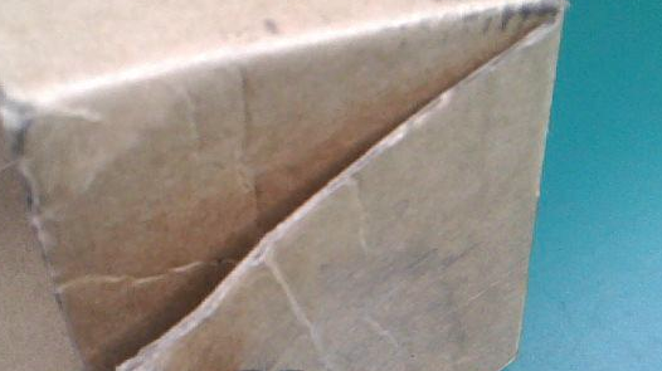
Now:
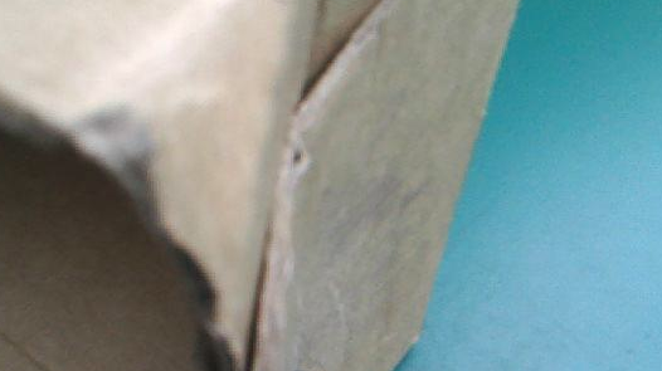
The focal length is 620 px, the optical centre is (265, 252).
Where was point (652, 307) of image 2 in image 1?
out of view
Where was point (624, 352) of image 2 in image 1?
out of view
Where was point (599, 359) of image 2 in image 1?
out of view
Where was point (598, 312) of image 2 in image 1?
out of view
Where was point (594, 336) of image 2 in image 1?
out of view
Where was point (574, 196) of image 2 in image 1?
out of view
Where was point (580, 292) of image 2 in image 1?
out of view
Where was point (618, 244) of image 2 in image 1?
out of view
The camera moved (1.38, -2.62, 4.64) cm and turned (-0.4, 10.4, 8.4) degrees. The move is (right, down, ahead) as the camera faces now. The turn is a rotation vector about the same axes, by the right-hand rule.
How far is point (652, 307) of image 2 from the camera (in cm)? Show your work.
In image 1: out of view, so can't triangulate
Estimated depth ≈ 25.0 cm
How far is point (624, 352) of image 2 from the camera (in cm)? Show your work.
In image 1: out of view, so can't triangulate
Estimated depth ≈ 24.4 cm
